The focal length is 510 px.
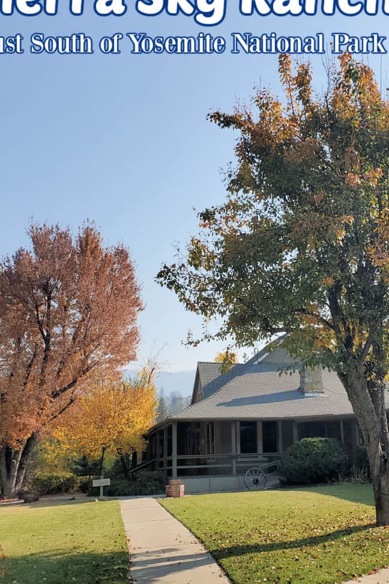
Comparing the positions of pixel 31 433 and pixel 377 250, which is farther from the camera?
pixel 31 433

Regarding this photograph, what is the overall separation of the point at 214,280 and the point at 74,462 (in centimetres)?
2914

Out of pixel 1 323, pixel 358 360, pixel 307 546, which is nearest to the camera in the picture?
pixel 307 546

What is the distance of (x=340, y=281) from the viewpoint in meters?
10.8

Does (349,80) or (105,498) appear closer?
(349,80)

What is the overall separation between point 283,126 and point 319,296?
3.86 meters

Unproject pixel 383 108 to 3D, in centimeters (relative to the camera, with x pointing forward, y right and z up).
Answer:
(1128, 406, 393)

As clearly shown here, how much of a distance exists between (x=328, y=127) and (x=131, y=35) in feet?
15.0

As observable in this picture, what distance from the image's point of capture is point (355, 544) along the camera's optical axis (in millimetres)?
9037

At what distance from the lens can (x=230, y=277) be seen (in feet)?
37.7

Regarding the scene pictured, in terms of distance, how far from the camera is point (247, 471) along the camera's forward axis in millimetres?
24350

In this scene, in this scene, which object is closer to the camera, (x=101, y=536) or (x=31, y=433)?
(x=101, y=536)

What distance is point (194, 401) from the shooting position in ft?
111

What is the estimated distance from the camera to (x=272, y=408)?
25853 mm

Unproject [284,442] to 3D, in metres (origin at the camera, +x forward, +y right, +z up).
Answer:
(27.89, 4.91, -8.25)

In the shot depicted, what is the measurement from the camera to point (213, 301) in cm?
1198

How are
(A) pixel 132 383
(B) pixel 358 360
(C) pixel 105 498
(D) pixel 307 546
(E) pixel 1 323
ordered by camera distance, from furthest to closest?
(A) pixel 132 383, (E) pixel 1 323, (C) pixel 105 498, (B) pixel 358 360, (D) pixel 307 546

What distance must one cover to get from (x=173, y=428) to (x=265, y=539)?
48.3ft

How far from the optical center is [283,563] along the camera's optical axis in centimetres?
787

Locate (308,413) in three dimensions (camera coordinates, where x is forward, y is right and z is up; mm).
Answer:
(25123, 5617, -5986)

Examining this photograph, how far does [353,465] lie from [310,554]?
15665 millimetres

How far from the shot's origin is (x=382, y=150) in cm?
1120

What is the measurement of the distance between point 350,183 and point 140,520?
10.5 meters
